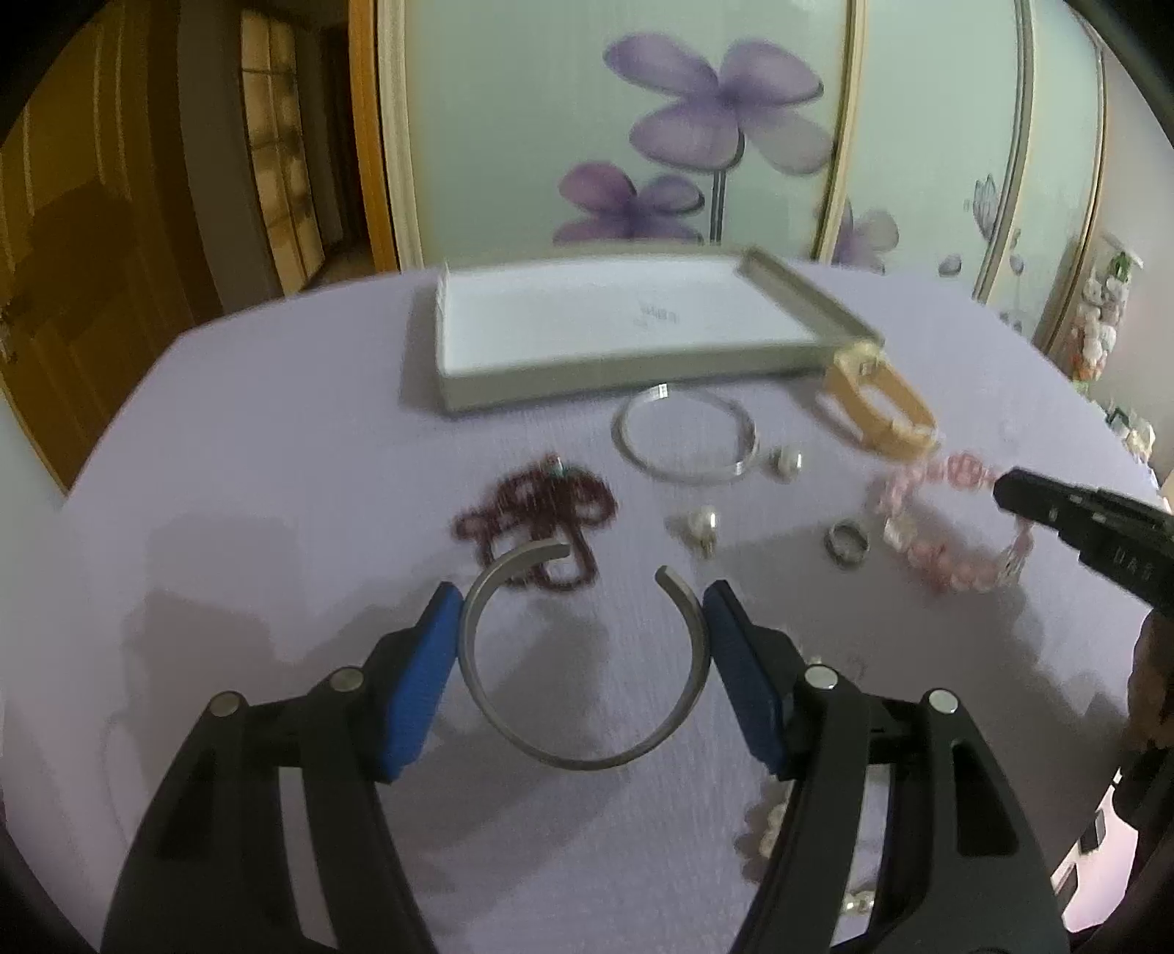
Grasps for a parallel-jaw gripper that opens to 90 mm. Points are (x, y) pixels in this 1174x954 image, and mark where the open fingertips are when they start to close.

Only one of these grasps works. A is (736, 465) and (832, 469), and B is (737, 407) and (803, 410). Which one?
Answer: A

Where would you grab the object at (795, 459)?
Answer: [[756, 459], [812, 462]]

